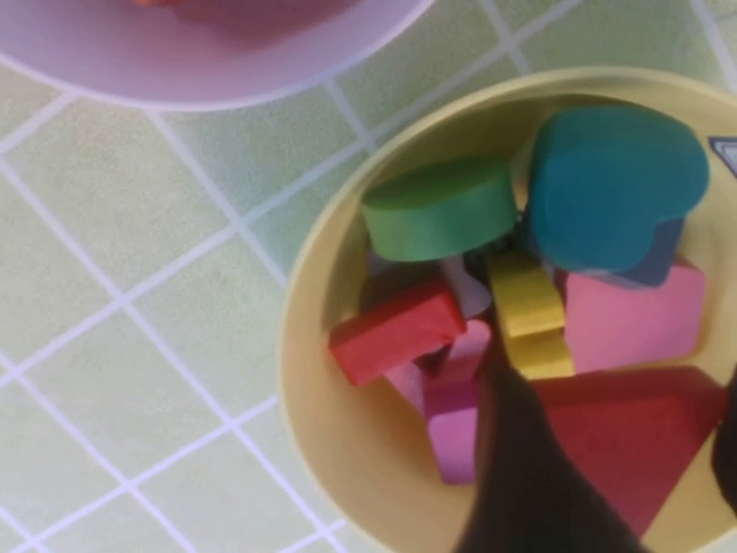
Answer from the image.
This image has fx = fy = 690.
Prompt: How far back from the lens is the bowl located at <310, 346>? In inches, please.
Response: 6.5 inches

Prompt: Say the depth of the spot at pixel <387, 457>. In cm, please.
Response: 18.1 centimetres

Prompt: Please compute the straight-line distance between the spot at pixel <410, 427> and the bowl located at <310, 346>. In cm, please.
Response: 4.3 centimetres

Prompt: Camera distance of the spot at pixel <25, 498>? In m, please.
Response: 0.220 metres

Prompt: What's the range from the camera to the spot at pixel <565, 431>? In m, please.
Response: 0.122 metres

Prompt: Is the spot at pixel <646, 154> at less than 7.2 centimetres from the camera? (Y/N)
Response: N

